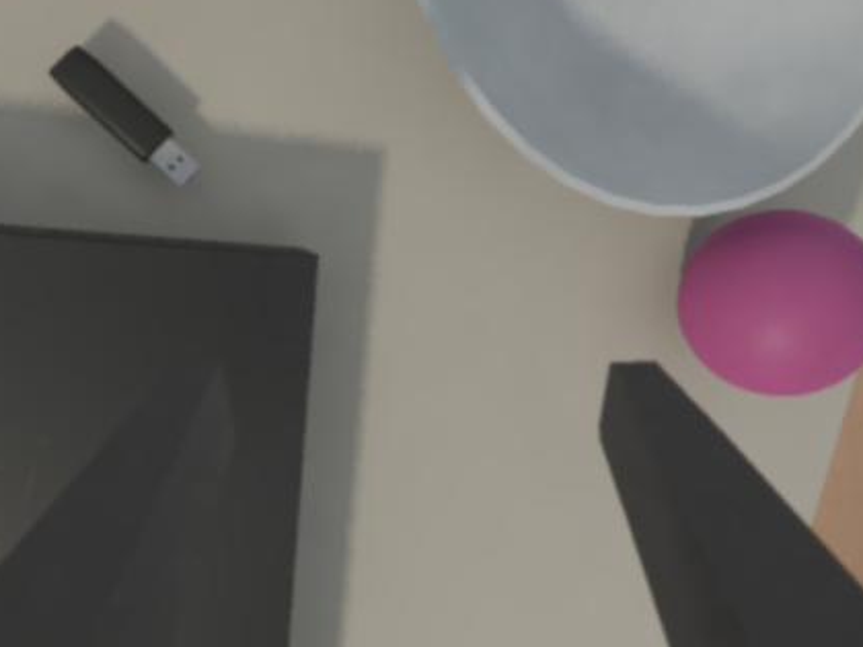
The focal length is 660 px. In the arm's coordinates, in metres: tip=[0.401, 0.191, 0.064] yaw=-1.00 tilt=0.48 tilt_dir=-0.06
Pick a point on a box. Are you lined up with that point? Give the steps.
Box: at (54, 385)
Spot straight below the gripper: (308, 296)
Error right in the image ~ -0.070 m
Error up in the image ~ -0.015 m
Image right, in the arm's axes = (cos(yaw), sin(yaw)) = (cos(-1.00), sin(-1.00)) = (0.540, -0.841)
Image up, in the arm's axes = (-sin(yaw), cos(yaw)) = (0.841, 0.540)
Move = error right * image right + error up * image up = -0.070 * (0.540, -0.841) + (-0.015) * (0.841, 0.540) = (-0.050, 0.051) m
Target = tip + move = (0.401, 0.191) + (-0.050, 0.051) = (0.351, 0.242) m
Length of the move = sqrt((-0.050)**2 + 0.051**2) = 0.071 m
Lined up (within 0.02 m)? 0.071 >= 0.02, so no
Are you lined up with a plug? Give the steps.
Plug: at (122, 113)
Spot straight below the gripper: (308, 296)
Error right in the image ~ -0.052 m
Error up in the image ~ 0.056 m
Image right, in the arm's axes = (cos(yaw), sin(yaw)) = (cos(-1.00), sin(-1.00)) = (0.540, -0.841)
Image up, in the arm's axes = (-sin(yaw), cos(yaw)) = (0.841, 0.540)
Move = error right * image right + error up * image up = -0.052 * (0.540, -0.841) + 0.056 * (0.841, 0.540) = (0.019, 0.074) m
Target = tip + move = (0.401, 0.191) + (0.019, 0.074) = (0.420, 0.265) m
Length of the move = sqrt(0.019**2 + 0.074**2) = 0.076 m
Lined up (within 0.02 m)? 0.076 >= 0.02, so no
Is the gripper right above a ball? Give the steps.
Ball: at (783, 302)
Spot straight below the gripper: (308, 296)
Error right in the image ~ 0.141 m
Error up in the image ~ -0.001 m
Image right, in the arm's axes = (cos(yaw), sin(yaw)) = (cos(-1.00), sin(-1.00)) = (0.540, -0.841)
Image up, in the arm's axes = (-sin(yaw), cos(yaw)) = (0.841, 0.540)
Move = error right * image right + error up * image up = 0.141 * (0.540, -0.841) + (-0.001) * (0.841, 0.540) = (0.075, -0.119) m
Target = tip + move = (0.401, 0.191) + (0.075, -0.119) = (0.476, 0.072) m
Length of the move = sqrt(0.075**2 + (-0.119)**2) = 0.141 m
Lined up (within 0.02 m)? 0.141 >= 0.02, so no
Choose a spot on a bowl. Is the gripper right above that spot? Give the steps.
Bowl: at (672, 37)
Spot straight below the gripper: (308, 296)
Error right in the image ~ 0.136 m
Error up in the image ~ 0.090 m
Image right, in the arm's axes = (cos(yaw), sin(yaw)) = (cos(-1.00), sin(-1.00)) = (0.540, -0.841)
Image up, in the arm's axes = (-sin(yaw), cos(yaw)) = (0.841, 0.540)
Move = error right * image right + error up * image up = 0.136 * (0.540, -0.841) + 0.090 * (0.841, 0.540) = (0.149, -0.066) m
Target = tip + move = (0.401, 0.191) + (0.149, -0.066) = (0.550, 0.125) m
Length of the move = sqrt(0.149**2 + (-0.066)**2) = 0.163 m
Lined up (within 0.02 m)? 0.163 >= 0.02, so no
